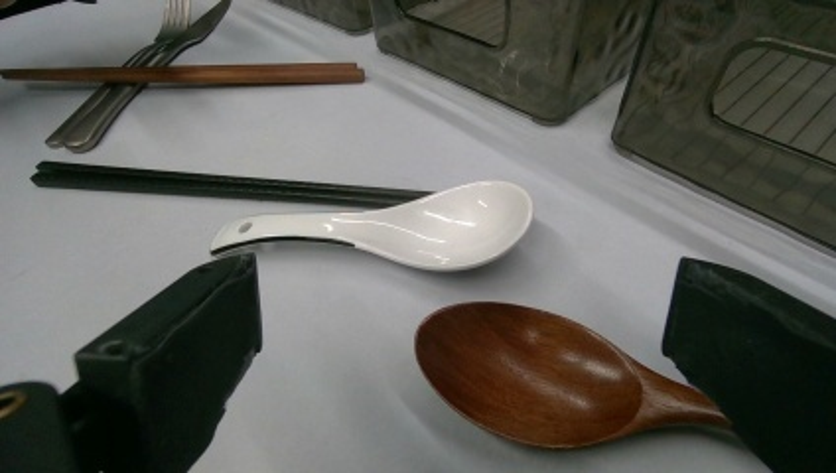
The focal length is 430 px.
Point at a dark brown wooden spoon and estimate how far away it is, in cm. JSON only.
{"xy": [533, 375], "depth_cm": 12.6}
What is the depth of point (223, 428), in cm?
13.3
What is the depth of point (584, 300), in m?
0.150
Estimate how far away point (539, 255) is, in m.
0.165
